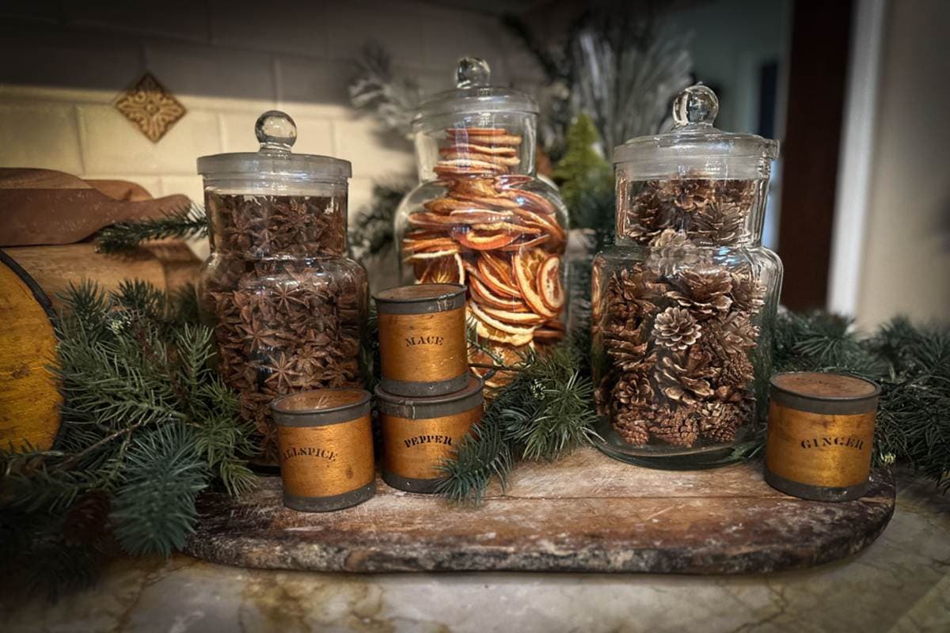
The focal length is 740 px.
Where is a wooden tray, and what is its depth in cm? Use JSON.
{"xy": [556, 524], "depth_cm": 50.9}
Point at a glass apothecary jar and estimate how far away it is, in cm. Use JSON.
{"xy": [685, 295], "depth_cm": 55.2}
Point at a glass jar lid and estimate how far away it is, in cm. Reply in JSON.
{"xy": [697, 141], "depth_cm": 56.1}
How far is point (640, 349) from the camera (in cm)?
57.1
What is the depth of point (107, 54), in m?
0.761
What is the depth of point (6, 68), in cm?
70.6
